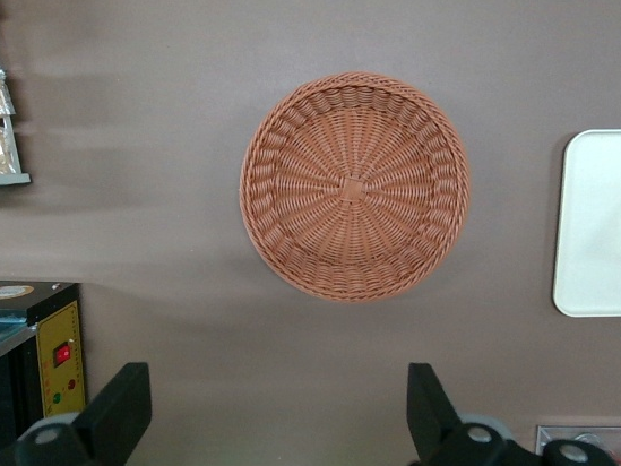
Question: Give me the range from the camera to the surface at (443, 11). Report lengths in inches. Answer in JSON.
Answer: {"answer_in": 22.6}

Question: Which object, the surface at (121, 407) or the surface at (144, 200), has more distance to the camera? Answer in JSON.
Answer: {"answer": "surface at (144, 200)"}

Question: Which is nearer to us in this shot, the surface at (378, 96) or the surface at (35, 275)? Answer in JSON.
Answer: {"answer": "surface at (378, 96)"}

Question: Distance from the surface at (35, 275) to the surface at (540, 53)? Report lengths in inches. Answer in JSON.
Answer: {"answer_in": 30.7}

